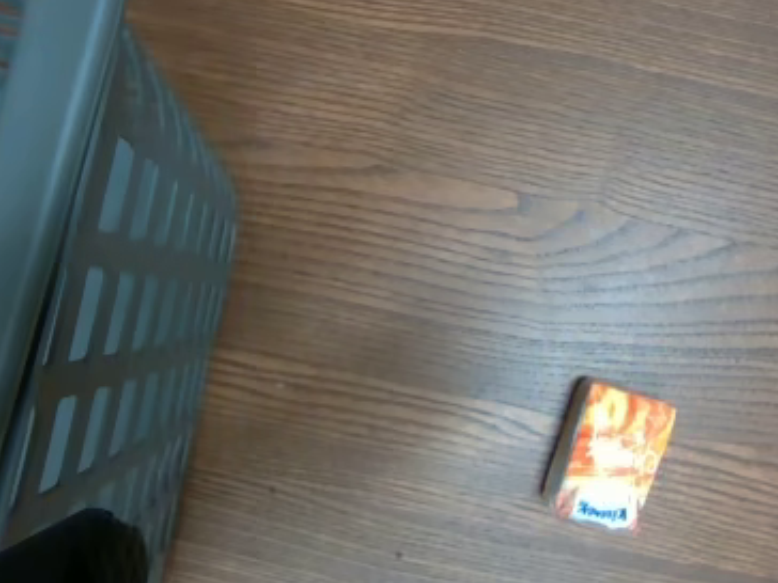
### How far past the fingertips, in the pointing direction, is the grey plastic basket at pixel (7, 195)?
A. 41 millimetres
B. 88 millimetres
A

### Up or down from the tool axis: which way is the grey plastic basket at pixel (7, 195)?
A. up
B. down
A

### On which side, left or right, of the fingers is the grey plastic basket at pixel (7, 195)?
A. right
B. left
B

